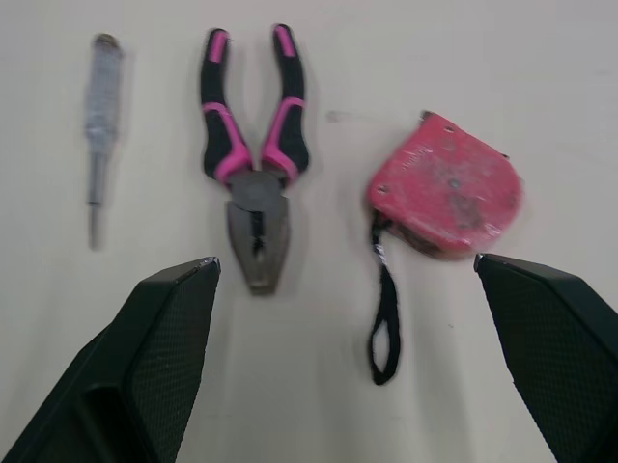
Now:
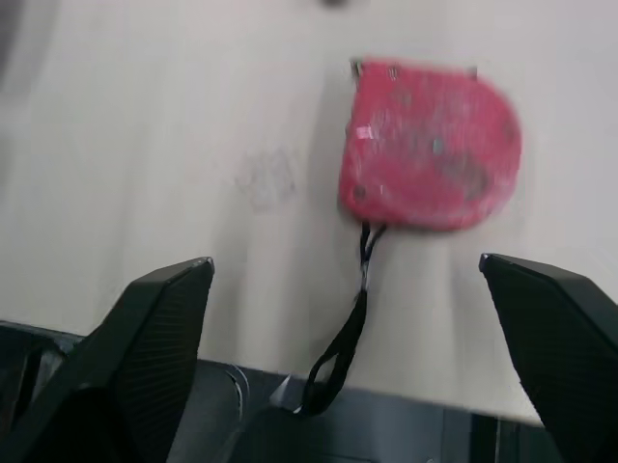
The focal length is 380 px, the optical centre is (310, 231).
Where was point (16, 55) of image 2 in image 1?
out of view
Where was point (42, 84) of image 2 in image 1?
out of view
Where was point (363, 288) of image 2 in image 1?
moved
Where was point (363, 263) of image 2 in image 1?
moved
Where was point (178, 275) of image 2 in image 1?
on the gripper
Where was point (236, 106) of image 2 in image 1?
hidden
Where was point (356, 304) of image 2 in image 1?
moved
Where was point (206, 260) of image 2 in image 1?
on the gripper
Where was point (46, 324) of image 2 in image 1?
out of view
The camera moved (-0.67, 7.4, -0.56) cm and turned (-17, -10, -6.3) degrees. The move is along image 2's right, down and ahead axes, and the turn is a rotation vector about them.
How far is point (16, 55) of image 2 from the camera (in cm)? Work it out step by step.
Match in image 1: out of view, so can't triangulate
Estimated depth ≈ 17.2 cm
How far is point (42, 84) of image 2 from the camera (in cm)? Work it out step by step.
Match in image 1: out of view, so can't triangulate
Estimated depth ≈ 17.2 cm
